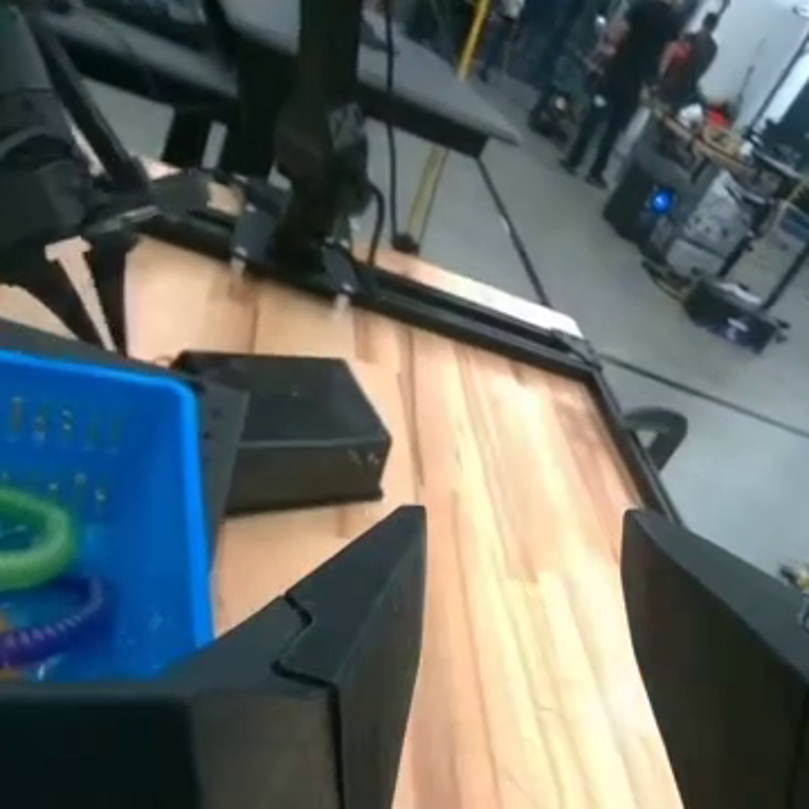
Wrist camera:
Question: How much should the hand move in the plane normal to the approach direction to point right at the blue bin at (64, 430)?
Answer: It's 13.6 centimeters to the left and 2.9 centimeters down in the gripper's frame.

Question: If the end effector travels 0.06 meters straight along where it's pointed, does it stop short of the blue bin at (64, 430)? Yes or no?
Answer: Yes

